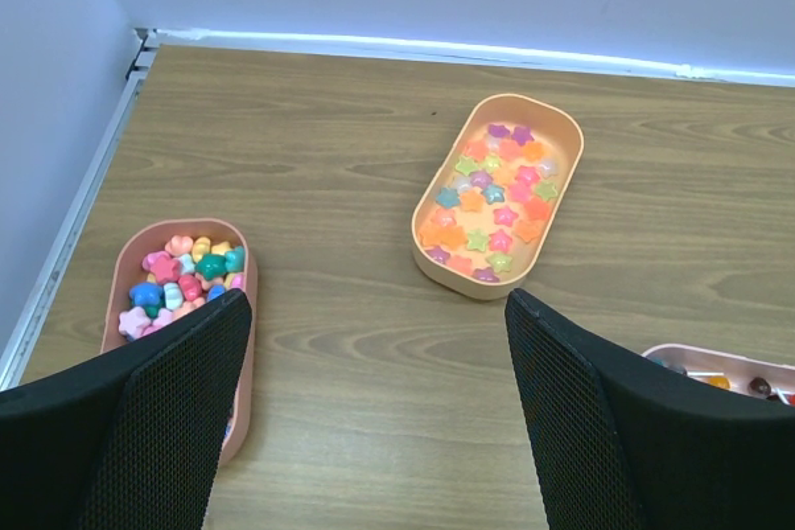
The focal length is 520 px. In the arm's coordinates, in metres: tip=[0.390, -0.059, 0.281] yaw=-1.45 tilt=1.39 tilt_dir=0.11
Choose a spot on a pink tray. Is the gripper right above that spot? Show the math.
Pink tray: at (151, 239)
Going straight down, the gripper lands at: (385, 439)
Offset right in the image ≈ -0.189 m
Offset up in the image ≈ 0.146 m
Image right, in the arm's axes = (cos(yaw), sin(yaw)) = (cos(-1.45), sin(-1.45)) = (0.121, -0.993)
Image up, in the arm's axes = (-sin(yaw), cos(yaw)) = (0.993, 0.121)
Move = offset right × image right + offset up × image up = -0.189 × (0.121, -0.993) + 0.146 × (0.993, 0.121) = (0.122, 0.205) m
New position = tip + move = (0.390, -0.059) + (0.122, 0.205) = (0.512, 0.146) m
Distance to move = √(0.122² + 0.205²) = 0.239 m
Lined up (within 0.02 m)? 0.239 ≥ 0.02, so no
